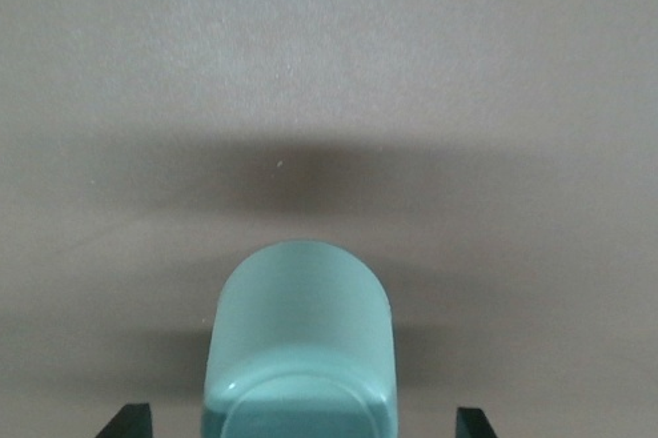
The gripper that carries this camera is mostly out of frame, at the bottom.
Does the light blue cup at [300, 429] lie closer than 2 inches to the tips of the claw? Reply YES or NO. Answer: YES.
